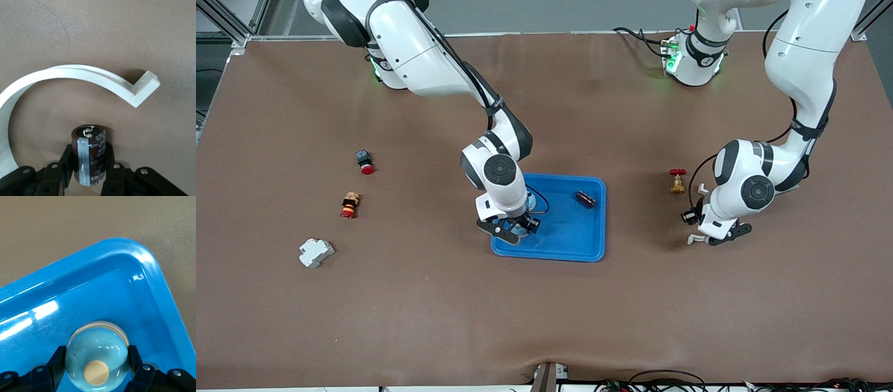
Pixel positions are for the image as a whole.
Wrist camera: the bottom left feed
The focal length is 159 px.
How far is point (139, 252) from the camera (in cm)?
12.9
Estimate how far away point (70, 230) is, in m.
0.165
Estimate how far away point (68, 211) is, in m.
0.163
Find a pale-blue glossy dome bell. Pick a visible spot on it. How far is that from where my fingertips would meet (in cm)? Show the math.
Where the fingertips would meet: at (97, 352), depth ≈ 16.4 cm
Pale-blue glossy dome bell: at (97, 353), depth ≈ 12.7 cm
Forward = object depth - fingertip depth = 12.7 - 16.4 = -3.7 cm
Right of the fingertips ≈ 0.3 cm
Down from the fingertips ≈ -1.2 cm
Straight-line distance = √(forward² + right² + down²) = √((-3.7)² + 0.3² + (-1.2)²) = 3.9 cm
